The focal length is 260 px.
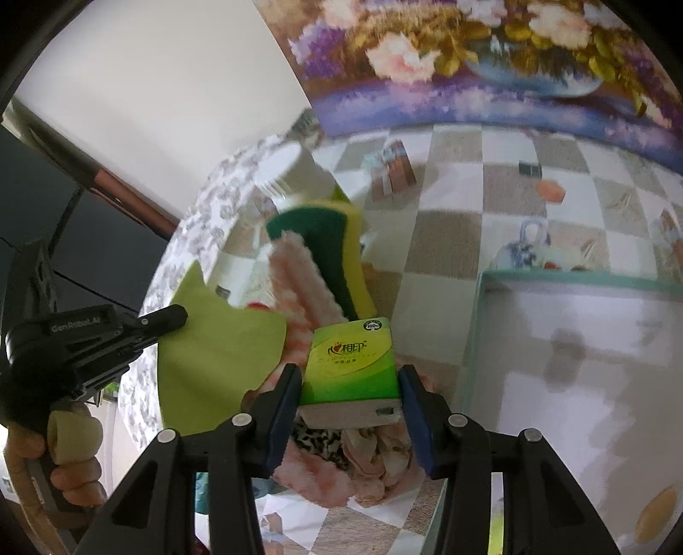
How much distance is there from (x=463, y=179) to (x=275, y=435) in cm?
25.8

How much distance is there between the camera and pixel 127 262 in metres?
0.990

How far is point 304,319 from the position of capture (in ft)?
0.595

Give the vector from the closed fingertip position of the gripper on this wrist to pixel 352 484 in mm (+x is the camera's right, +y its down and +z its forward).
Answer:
(3, 75, 2)

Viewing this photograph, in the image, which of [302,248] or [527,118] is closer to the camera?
[302,248]

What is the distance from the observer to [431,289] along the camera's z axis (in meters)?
0.200

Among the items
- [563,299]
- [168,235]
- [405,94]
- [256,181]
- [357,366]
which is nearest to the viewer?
[357,366]

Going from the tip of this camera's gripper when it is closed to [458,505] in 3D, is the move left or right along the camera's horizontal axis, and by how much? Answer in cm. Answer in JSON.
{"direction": "right", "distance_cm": 2.5}

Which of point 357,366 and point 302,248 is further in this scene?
point 302,248

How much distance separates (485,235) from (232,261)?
292 millimetres

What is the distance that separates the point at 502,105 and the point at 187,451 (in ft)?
1.261

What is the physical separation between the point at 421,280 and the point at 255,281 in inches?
7.56

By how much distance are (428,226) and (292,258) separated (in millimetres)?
126

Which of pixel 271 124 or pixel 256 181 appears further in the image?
pixel 271 124

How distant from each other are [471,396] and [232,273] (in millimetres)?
297

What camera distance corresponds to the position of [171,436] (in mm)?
63

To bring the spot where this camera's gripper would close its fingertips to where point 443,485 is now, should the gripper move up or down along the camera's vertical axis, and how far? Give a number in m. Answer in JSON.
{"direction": "down", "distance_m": 0.093}

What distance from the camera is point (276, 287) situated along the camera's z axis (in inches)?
7.02

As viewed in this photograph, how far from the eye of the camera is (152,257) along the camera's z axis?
1116 millimetres

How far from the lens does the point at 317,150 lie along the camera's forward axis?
354mm

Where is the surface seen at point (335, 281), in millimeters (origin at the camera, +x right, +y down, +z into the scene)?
(-7, -14, 179)

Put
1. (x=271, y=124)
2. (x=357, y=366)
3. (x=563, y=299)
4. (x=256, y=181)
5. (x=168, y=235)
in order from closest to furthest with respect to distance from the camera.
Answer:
(x=357, y=366) → (x=563, y=299) → (x=256, y=181) → (x=271, y=124) → (x=168, y=235)

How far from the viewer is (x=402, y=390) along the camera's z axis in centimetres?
10.7

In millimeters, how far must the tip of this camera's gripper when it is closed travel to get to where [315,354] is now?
19

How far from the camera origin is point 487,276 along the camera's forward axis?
0.156 m

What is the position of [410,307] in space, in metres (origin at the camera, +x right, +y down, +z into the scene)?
(0.051, 0.005, 0.203)

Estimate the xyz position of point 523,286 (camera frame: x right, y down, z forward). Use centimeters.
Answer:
(12.5, -1.0, 15.5)
